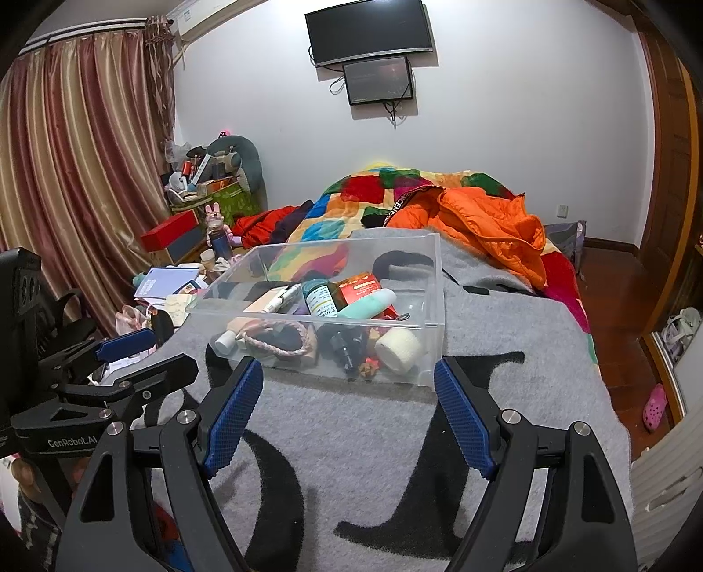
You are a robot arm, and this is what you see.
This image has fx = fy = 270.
Looking from the camera, how much further away is point [407, 160] than point [281, 354]? Roughly is fine. Spell it out. -> one hundred thirty-four centimetres
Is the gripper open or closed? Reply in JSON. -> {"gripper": "open"}
Which is further into the scene, point [248, 376] or point [363, 127]? -> point [363, 127]
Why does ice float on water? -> Ice floats because it is less dense than liquid water.
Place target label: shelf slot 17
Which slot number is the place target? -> Slot 17
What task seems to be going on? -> The gripper seems to be reaching toward a clear bin of small items, perhaps to pick one out.
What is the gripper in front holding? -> Nothing
i need the depth for the orange jacket located at [488, 224]
Roughly is fine. Spell it out. -> forty-six centimetres
